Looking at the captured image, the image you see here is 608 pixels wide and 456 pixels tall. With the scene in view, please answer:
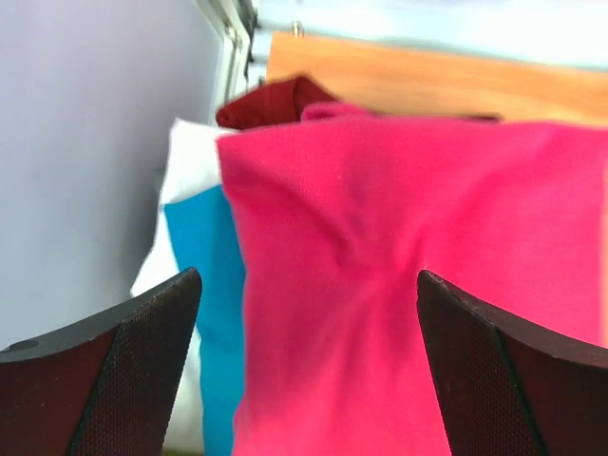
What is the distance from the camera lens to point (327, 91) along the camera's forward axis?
0.972ft

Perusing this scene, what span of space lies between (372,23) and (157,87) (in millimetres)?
181

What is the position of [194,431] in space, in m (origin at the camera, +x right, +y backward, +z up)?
(-0.076, -0.240, -0.132)

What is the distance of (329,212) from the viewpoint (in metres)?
0.175

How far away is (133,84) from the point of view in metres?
0.230

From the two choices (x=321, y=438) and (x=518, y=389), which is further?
(x=321, y=438)

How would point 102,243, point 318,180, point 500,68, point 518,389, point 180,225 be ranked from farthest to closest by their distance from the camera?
1. point 500,68
2. point 102,243
3. point 180,225
4. point 318,180
5. point 518,389

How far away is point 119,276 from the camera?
253 mm

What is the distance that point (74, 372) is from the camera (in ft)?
0.230

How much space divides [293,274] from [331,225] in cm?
2.9

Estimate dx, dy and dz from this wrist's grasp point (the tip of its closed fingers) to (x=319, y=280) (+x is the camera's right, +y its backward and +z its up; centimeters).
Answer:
(0.6, -2.9, -0.3)

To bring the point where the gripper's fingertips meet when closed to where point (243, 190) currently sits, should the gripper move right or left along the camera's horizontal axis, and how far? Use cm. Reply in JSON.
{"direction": "left", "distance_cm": 3.1}

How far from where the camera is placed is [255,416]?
0.179 m

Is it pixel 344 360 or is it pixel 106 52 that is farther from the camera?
pixel 106 52

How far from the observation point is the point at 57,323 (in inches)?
8.00

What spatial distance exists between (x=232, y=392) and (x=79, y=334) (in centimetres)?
12.4

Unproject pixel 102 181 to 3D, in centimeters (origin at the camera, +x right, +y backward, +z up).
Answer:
(-12.4, -21.8, 2.9)

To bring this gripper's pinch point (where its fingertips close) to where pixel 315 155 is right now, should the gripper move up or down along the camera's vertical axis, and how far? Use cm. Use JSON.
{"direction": "up", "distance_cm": 5.5}

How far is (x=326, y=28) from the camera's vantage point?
0.312 meters

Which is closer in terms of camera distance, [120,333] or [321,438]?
[120,333]

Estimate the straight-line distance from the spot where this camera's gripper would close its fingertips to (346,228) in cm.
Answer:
3.9

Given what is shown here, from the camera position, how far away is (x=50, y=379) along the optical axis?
0.064 metres

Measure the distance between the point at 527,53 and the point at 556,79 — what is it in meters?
0.030

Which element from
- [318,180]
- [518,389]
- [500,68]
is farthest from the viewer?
[500,68]

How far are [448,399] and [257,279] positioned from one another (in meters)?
0.097

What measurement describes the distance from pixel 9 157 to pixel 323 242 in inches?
5.56

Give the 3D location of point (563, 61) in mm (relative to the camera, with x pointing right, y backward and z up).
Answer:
(198, -286, 132)
